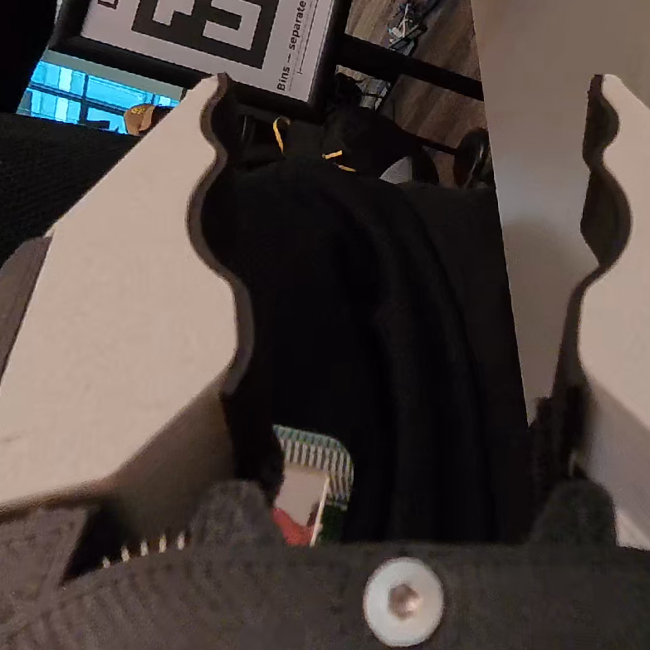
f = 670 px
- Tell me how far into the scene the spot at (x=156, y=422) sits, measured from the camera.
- 7.4 centimetres
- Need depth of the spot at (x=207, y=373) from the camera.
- 7.7 centimetres
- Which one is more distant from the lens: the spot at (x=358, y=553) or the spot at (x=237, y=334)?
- the spot at (x=237, y=334)
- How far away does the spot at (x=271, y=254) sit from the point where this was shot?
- 33.7 centimetres
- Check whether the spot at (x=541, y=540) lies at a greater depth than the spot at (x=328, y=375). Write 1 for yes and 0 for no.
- 0
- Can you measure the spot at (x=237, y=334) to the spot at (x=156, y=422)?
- 1.2 centimetres
